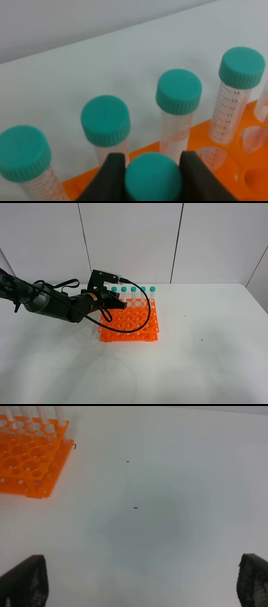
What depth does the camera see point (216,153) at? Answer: 0.254 m.
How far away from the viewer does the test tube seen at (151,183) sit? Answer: 0.105 m.
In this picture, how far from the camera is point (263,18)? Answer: 0.431 m.
